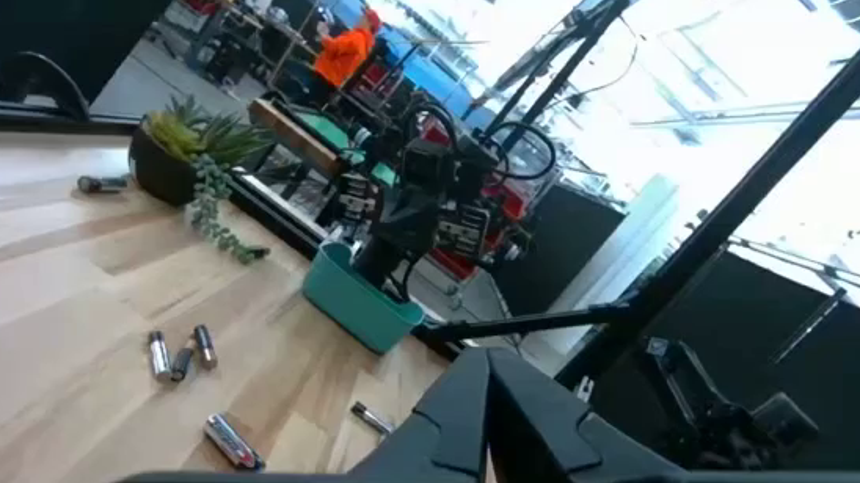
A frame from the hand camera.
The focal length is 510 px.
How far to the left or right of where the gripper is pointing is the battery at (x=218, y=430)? left by 6.5 inches
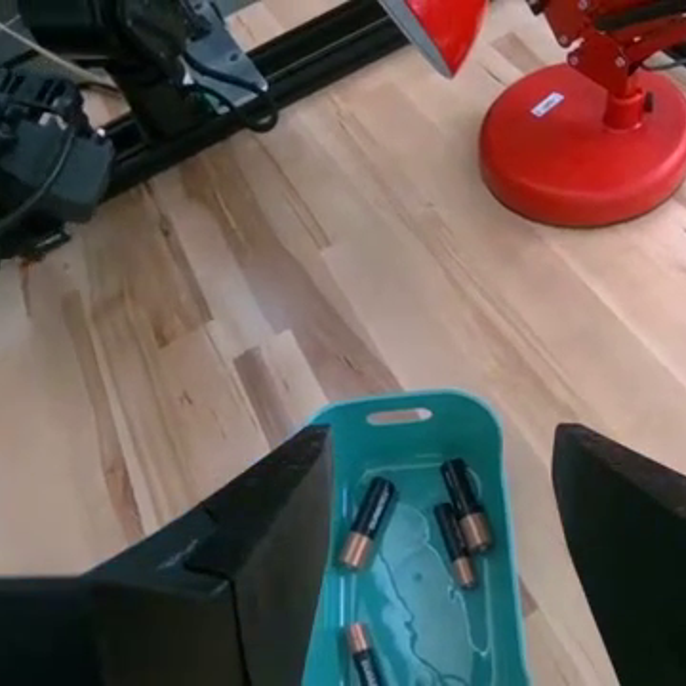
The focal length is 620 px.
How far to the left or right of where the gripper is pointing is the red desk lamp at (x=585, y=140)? right by 4.7 inches
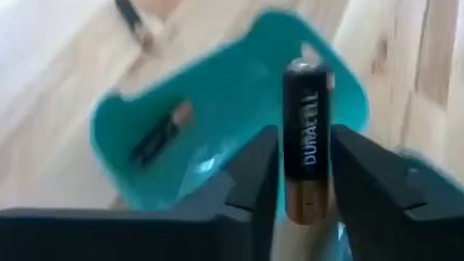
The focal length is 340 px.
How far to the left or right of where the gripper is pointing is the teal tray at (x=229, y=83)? left by 1.9 inches
